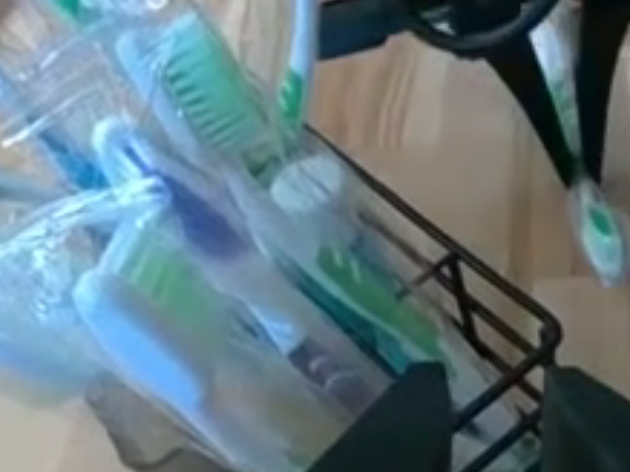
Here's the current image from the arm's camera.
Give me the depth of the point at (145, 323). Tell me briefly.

The camera is 5.4 inches from the point at (145, 323).

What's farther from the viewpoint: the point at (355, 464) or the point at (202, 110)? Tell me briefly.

The more distant is the point at (202, 110).

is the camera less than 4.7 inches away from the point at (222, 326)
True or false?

false

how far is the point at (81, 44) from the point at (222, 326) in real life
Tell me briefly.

It's about 2.0 inches.

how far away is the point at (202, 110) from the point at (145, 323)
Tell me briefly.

2.0 inches or so.

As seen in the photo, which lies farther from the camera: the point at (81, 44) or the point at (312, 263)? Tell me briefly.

It's the point at (312, 263).

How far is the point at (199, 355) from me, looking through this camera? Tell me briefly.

Approximately 5.8 inches.

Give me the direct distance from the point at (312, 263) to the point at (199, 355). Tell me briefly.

It's about 2.7 inches.

